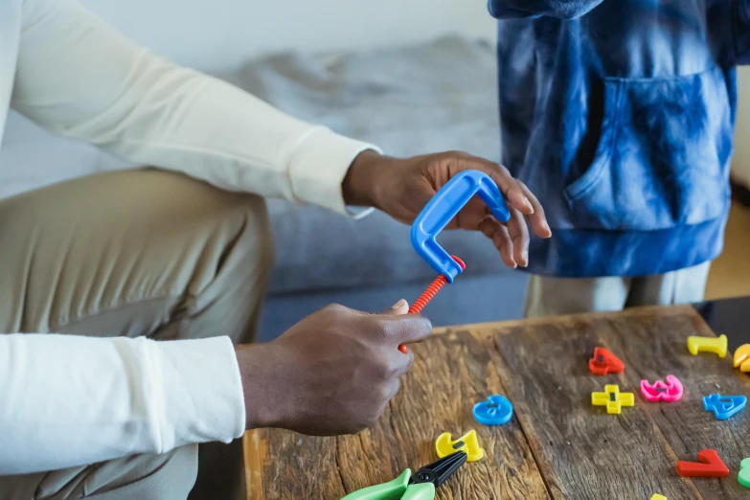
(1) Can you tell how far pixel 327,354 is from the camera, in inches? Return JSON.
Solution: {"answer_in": 39.3}
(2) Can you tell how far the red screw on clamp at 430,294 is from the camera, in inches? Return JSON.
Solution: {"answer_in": 41.2}
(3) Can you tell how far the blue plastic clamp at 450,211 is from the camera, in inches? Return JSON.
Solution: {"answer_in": 43.8}
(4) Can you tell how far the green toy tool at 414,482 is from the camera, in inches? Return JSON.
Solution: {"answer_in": 42.7}
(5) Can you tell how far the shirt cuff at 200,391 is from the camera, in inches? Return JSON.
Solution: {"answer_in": 38.2}
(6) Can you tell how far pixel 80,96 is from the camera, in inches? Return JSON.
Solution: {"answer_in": 53.1}
